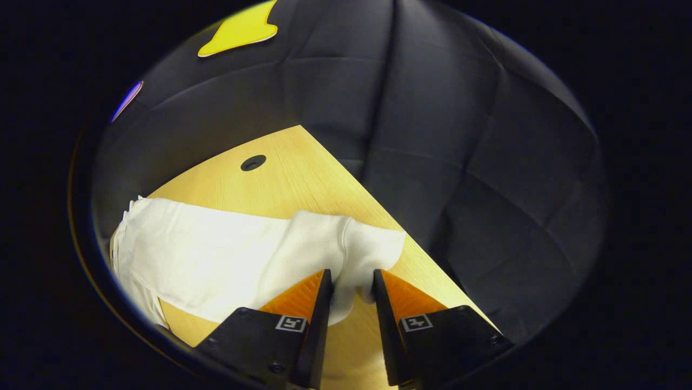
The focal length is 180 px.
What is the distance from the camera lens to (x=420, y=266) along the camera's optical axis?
5.81 inches

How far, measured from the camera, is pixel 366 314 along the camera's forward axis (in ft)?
0.401

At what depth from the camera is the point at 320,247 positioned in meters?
0.167

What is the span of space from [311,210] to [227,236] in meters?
0.120

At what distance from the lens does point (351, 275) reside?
0.139 meters

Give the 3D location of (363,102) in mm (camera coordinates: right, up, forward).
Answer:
(41, 291, 394)

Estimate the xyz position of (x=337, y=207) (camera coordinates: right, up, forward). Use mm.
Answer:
(-13, -11, 212)

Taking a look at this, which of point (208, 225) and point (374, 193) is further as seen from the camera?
point (374, 193)

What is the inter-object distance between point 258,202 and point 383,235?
172 millimetres

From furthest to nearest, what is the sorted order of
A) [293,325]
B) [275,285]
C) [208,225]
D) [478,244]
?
[478,244] → [208,225] → [275,285] → [293,325]

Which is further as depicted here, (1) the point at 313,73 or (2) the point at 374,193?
(2) the point at 374,193

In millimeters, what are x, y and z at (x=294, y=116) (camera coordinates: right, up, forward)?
(-137, 242, 387)

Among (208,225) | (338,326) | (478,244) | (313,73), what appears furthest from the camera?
(478,244)

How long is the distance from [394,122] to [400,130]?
0.096 feet

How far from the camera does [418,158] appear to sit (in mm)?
427

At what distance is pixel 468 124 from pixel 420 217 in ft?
1.253

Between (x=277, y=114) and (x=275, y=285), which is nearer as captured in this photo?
(x=275, y=285)

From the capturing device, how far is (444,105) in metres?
0.306

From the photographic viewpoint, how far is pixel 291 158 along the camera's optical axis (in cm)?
29.6

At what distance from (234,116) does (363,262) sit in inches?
16.47

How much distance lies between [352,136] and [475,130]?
1.130 ft

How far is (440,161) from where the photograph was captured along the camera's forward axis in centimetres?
40.9

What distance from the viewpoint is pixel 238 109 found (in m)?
0.284
